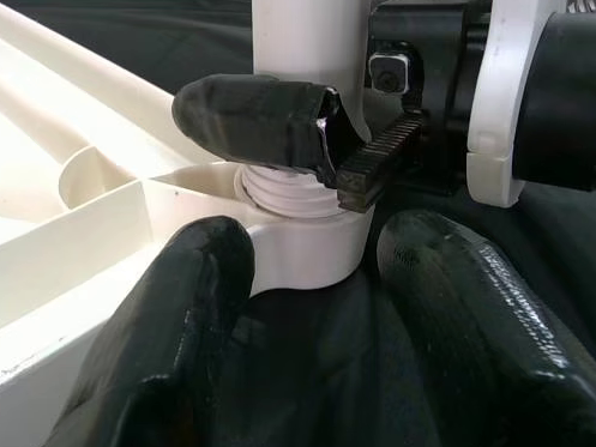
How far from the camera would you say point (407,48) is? approx. 12.0 centimeters
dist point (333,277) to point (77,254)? approx. 7.9 centimeters
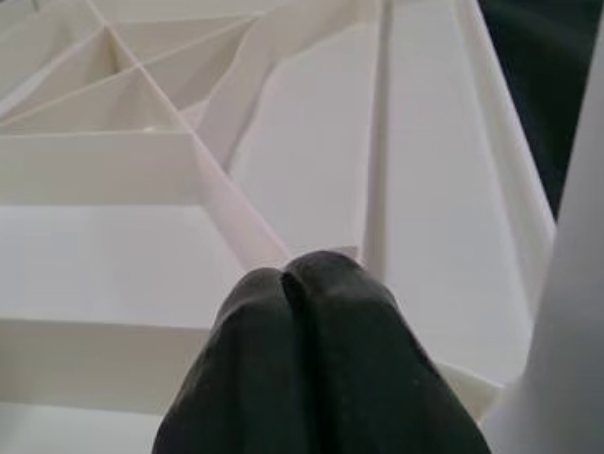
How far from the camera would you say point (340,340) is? approx. 6.8 centimeters
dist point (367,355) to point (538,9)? approx. 40.5 centimeters
